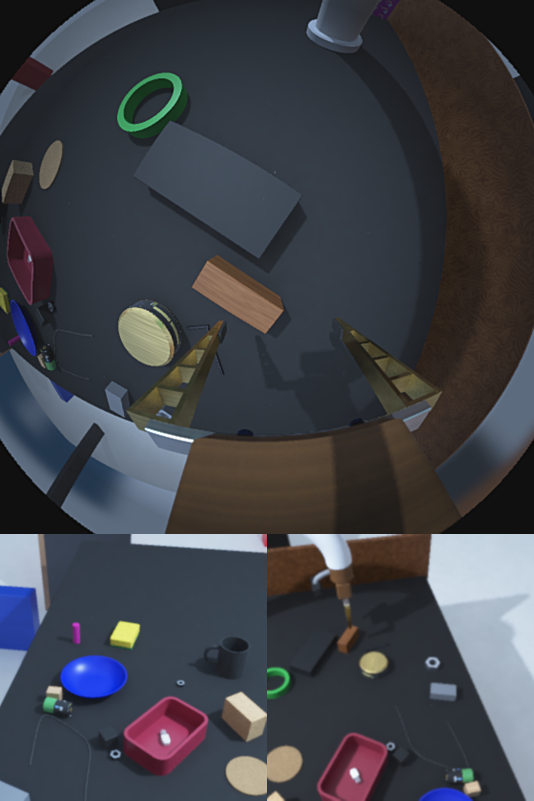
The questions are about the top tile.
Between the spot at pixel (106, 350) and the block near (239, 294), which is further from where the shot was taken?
The spot at pixel (106, 350)

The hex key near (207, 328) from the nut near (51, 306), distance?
Roughly 34.5cm

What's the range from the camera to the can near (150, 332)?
Roughly 19.4cm

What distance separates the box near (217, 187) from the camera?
Roughly 17.1cm

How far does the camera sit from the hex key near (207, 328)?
Roughly 22.6cm

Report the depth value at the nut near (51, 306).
Roughly 21.3cm

